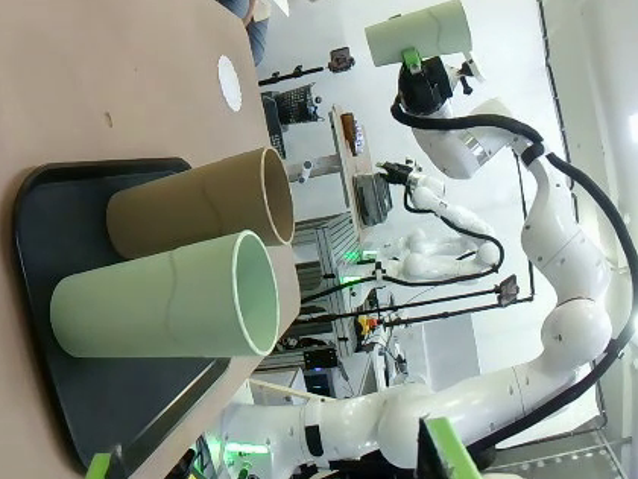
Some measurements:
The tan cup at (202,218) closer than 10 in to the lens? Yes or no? No.
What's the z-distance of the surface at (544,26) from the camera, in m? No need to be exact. Around 3.03 m.
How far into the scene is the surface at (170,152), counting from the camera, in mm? Around 631 mm.
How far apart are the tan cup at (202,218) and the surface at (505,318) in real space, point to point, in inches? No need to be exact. Around 126 in.
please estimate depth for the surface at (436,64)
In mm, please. Around 852 mm.
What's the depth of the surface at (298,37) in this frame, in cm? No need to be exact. Around 312 cm.
